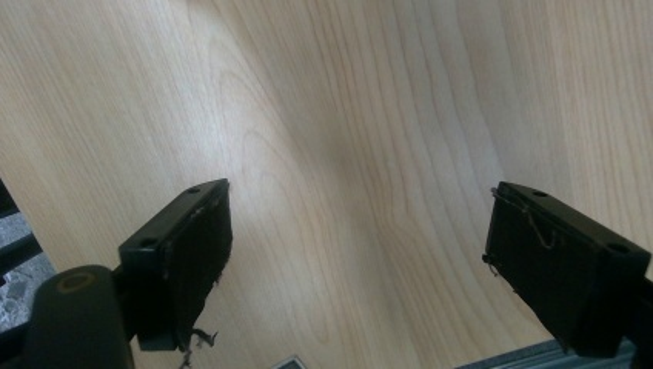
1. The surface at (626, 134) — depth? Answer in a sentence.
From where the picture was taken, the surface at (626, 134) is about 169mm away.
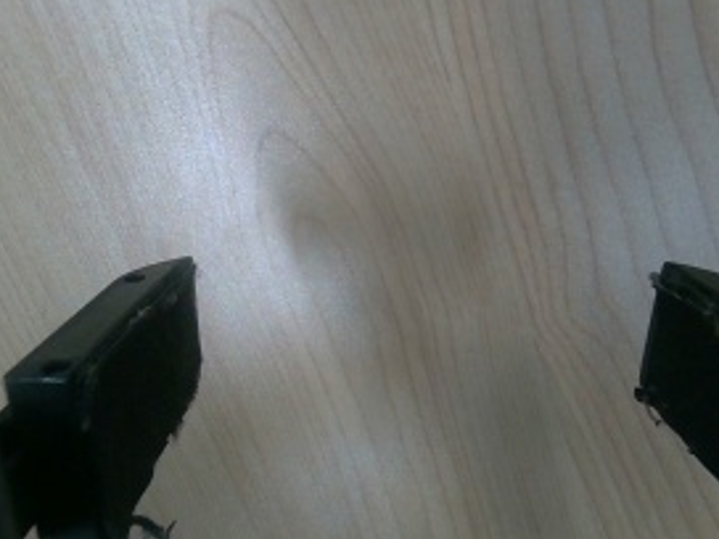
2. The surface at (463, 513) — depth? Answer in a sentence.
From where the picture was taken, the surface at (463, 513) is about 160mm away.
